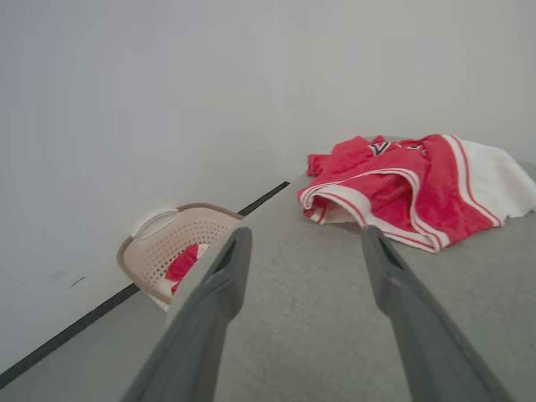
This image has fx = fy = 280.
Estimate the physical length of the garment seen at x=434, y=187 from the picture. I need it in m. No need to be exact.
I make the garment seen at x=434, y=187 about 0.28 meters.
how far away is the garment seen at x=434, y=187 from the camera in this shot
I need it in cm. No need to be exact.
The garment seen at x=434, y=187 sits about 31 centimeters away.
